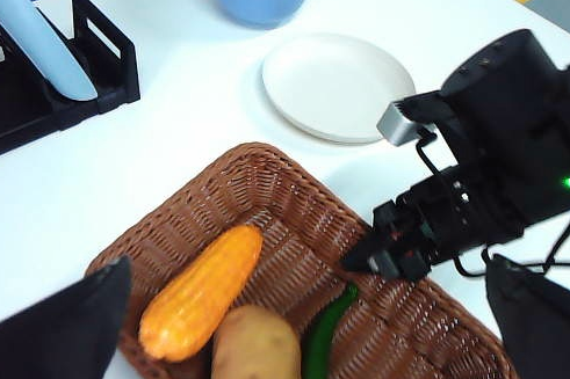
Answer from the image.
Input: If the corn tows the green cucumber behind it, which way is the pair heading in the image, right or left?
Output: left
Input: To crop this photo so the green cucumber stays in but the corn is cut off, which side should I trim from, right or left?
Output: left
